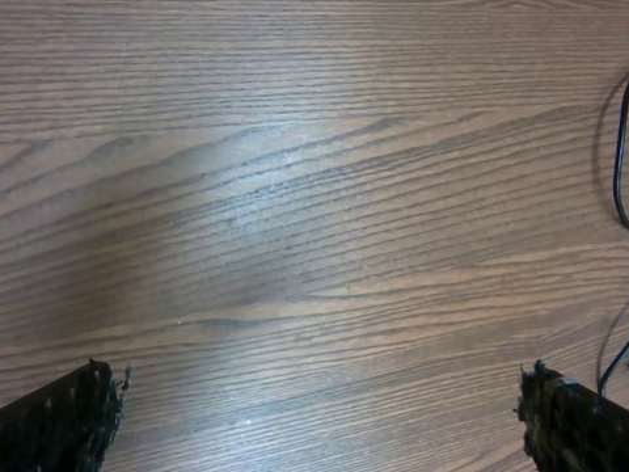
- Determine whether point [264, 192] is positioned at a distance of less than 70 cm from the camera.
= Yes
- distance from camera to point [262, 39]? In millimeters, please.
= 286
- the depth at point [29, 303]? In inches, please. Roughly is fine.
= 10
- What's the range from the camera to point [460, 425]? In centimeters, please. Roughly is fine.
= 35
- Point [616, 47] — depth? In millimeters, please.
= 361
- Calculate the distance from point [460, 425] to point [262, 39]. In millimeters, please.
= 334
